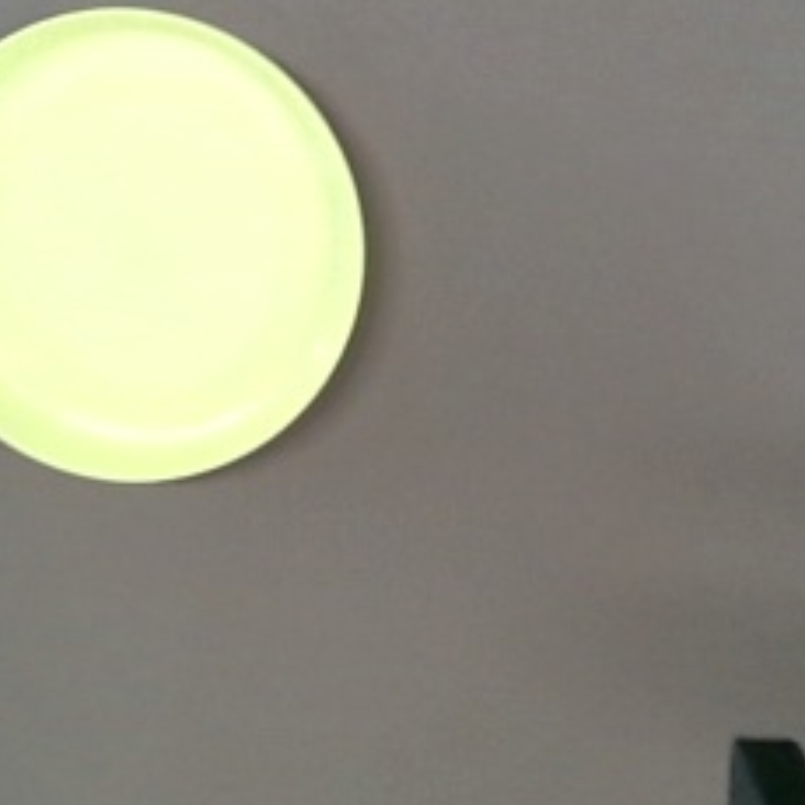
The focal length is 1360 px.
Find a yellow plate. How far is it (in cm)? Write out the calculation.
Position in the image: (127, 222)
Endpoints: (127, 12), (127, 481)
Size in pixels = 481 - 12 = 469 px
Actual size ~ 18.3 cm
Distance from the camera = focal length * actual size / size in pixels = 1360 * 18.3 / 469 = 53.1 cm
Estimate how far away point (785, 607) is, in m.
0.536
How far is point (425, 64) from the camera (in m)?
0.519
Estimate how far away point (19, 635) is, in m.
0.557
